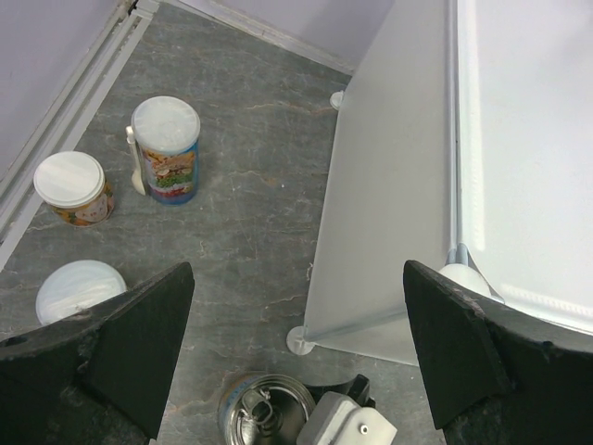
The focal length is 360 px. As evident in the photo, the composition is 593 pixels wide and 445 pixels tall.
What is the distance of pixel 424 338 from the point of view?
0.121 m

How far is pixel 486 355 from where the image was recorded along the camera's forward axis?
79 mm

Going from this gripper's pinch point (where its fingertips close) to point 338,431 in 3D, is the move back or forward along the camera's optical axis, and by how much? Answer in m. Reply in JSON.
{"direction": "forward", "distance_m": 0.067}

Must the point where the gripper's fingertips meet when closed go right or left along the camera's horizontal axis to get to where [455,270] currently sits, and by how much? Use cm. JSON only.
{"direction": "right", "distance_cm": 8.3}

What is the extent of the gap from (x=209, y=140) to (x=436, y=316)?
0.481 metres

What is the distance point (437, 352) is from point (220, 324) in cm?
37.4

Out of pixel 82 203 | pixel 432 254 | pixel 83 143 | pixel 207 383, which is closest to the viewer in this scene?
pixel 432 254

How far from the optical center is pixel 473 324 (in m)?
0.085

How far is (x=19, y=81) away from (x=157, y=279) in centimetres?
49.1

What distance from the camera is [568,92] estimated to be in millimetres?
286

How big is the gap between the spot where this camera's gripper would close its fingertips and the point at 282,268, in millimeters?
346

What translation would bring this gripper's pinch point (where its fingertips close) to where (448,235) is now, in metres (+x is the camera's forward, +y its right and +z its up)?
(0.058, 0.087, 0.012)

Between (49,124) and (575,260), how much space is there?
63.0 cm

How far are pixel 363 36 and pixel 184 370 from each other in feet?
1.854

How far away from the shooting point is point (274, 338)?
0.455m

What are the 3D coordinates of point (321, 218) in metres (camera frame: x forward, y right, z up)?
(0.535, 0.028, 0.005)

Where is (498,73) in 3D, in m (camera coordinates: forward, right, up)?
(0.269, 0.148, 0.111)

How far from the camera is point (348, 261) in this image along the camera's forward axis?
36.5 centimetres

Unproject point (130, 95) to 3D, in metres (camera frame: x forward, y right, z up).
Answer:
(0.523, -0.251, 0.183)

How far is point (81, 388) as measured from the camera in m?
0.077

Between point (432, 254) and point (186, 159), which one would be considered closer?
point (432, 254)

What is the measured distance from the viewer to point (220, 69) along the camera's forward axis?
1.916 feet

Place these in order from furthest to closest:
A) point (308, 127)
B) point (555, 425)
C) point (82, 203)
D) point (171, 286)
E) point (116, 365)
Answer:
point (308, 127)
point (82, 203)
point (171, 286)
point (116, 365)
point (555, 425)

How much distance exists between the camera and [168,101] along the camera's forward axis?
1.221 ft

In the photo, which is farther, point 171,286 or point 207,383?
point 207,383

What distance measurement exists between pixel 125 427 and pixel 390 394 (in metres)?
0.443

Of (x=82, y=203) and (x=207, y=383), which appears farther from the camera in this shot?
(x=207, y=383)
